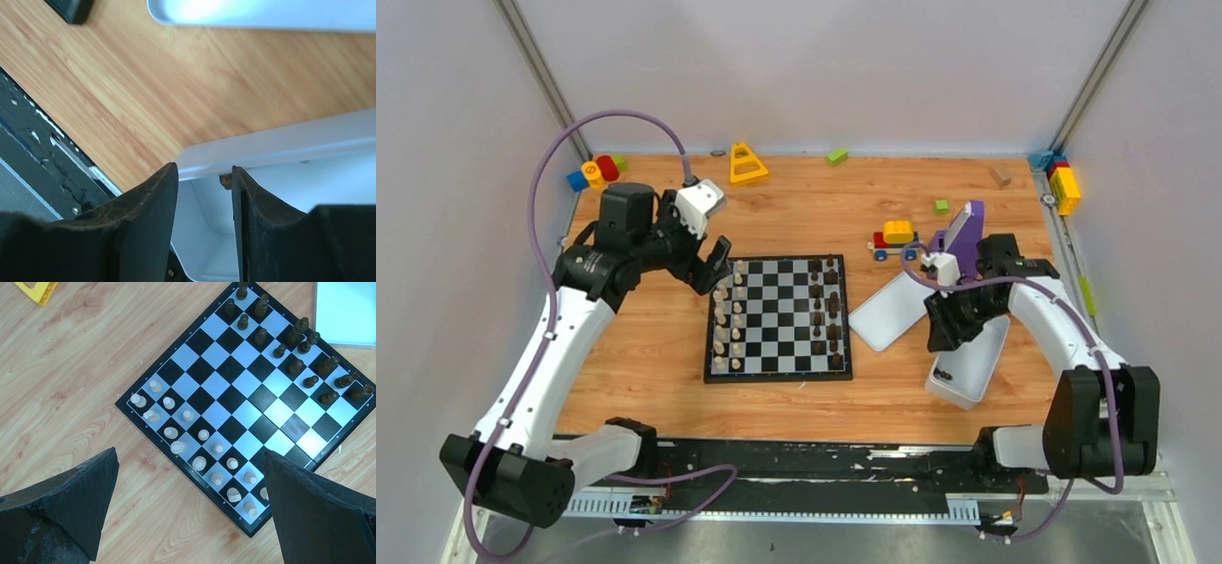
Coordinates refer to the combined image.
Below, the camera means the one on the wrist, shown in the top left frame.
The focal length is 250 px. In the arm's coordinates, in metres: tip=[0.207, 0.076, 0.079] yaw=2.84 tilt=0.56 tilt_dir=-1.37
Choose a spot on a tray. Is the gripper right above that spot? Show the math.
Tray: pixel (331, 141)
Going straight down, the gripper lands at: (232, 130)
Error right in the picture ≈ 0.070 m
Error up in the picture ≈ 0.018 m (as if seen from straight overhead; perspective puts the point's pixel below the landing spot)
Picture right, in the arm's axes = (cos(yaw), sin(yaw)) = (cos(2.84), sin(2.84)) = (-0.955, 0.297)
Picture up, in the arm's axes = (-sin(yaw), cos(yaw)) = (-0.297, -0.955)
Move = error right × picture right + error up × picture up = 0.070 × (-0.955, 0.297) + 0.018 × (-0.297, -0.955) = (-0.072, 0.004) m
Goal = tip + move = (0.207, 0.076) + (-0.072, 0.004) = (0.135, 0.080) m
Distance to move = √((-0.072)² + 0.004²) = 0.072 m
Lined up (within 0.02 m)? 0.072 ≥ 0.02, so no
